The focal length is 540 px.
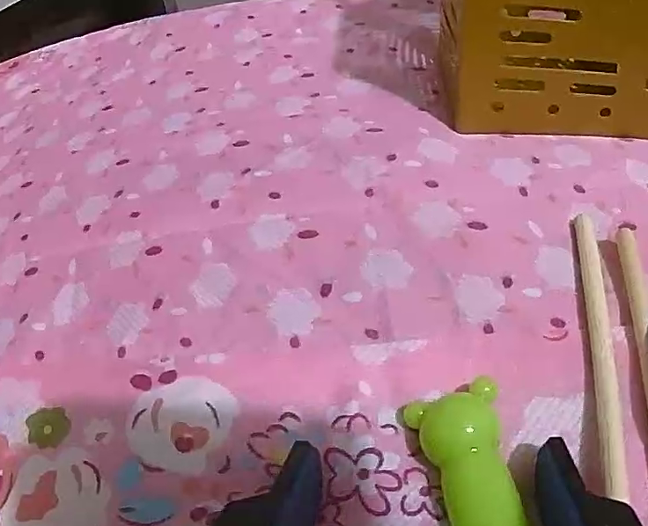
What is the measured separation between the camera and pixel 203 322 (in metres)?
0.154

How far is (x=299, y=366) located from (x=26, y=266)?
0.119 meters

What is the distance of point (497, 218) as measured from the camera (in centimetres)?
16.9

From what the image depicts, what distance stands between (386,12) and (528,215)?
18.4 centimetres

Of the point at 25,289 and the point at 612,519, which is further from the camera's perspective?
the point at 25,289

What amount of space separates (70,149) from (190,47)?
0.326 ft

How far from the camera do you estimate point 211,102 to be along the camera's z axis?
0.244 meters

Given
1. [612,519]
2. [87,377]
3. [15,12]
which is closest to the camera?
[612,519]

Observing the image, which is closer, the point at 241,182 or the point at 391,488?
the point at 391,488

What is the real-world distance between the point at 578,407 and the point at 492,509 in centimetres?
4.0

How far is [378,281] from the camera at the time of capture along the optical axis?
15.7 centimetres

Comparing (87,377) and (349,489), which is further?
(87,377)

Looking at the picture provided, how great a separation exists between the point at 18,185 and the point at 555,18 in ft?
0.776

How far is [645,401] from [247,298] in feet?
0.374

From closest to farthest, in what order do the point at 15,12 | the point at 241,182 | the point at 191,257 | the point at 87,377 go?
the point at 87,377 < the point at 191,257 < the point at 241,182 < the point at 15,12

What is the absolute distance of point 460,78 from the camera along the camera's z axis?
192mm

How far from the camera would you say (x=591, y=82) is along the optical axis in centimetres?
18.4

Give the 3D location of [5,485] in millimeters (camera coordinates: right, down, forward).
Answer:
(-93, 58, 126)

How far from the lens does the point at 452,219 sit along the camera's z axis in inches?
6.67

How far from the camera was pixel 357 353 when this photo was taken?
141 mm

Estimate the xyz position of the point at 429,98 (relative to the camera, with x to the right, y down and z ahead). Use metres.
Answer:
(0.043, -0.071, 0.225)

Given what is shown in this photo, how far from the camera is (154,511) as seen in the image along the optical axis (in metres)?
0.117

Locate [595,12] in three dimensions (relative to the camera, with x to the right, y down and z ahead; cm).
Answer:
(9.2, -9.3, 16.3)
